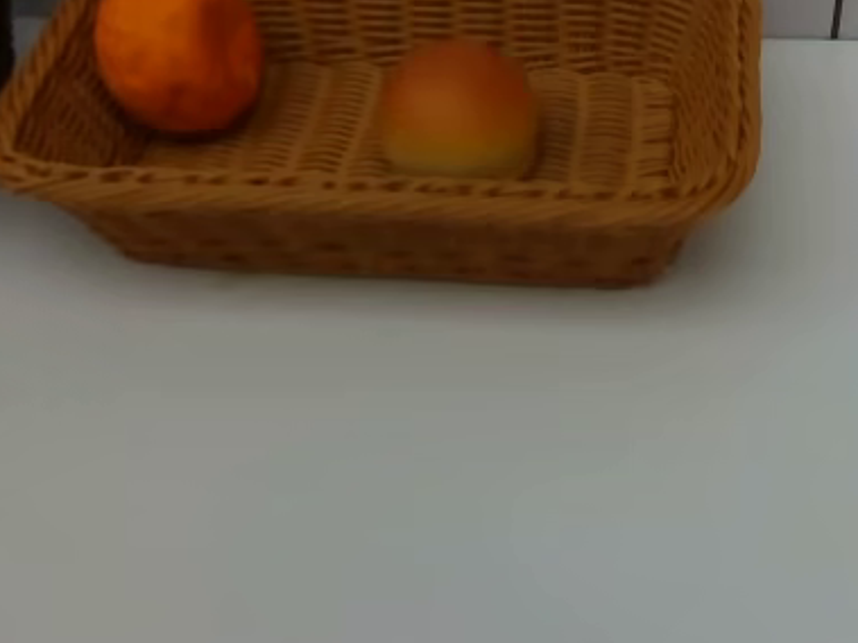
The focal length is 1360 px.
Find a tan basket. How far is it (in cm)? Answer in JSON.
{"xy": [404, 236], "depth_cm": 51.2}
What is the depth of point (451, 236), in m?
0.508
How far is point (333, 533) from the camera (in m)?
0.466
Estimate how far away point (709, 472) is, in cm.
47.9
